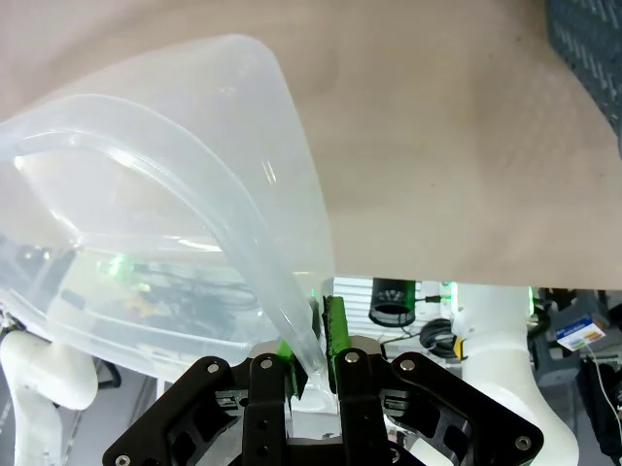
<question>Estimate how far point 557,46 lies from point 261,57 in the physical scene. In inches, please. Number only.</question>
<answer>8.4</answer>
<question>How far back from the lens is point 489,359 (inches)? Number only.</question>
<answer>17.2</answer>
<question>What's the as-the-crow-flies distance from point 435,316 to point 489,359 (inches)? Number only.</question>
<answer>11.6</answer>
